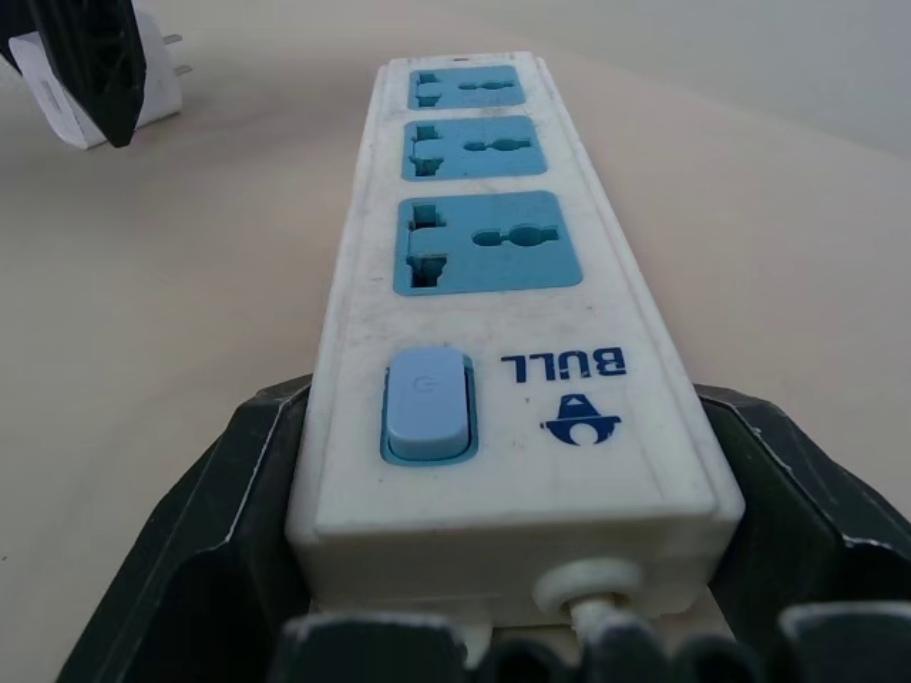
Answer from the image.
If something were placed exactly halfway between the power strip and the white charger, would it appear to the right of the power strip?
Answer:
no
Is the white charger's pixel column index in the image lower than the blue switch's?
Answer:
yes
